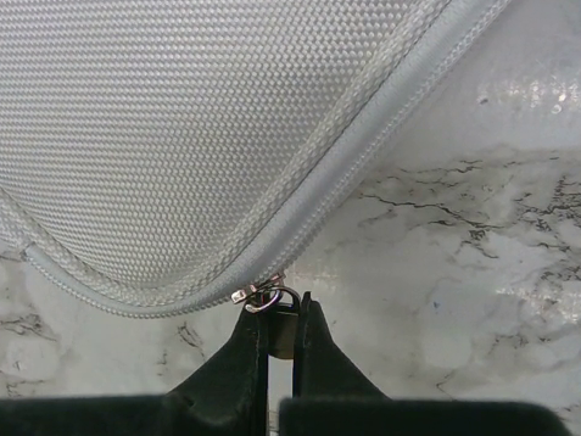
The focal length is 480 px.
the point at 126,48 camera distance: 10.4 cm
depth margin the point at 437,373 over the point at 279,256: 8.5 cm
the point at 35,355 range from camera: 25.6 cm
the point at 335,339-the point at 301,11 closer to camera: the point at 301,11
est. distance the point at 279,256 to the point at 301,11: 5.1 cm
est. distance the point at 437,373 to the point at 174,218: 13.8 cm
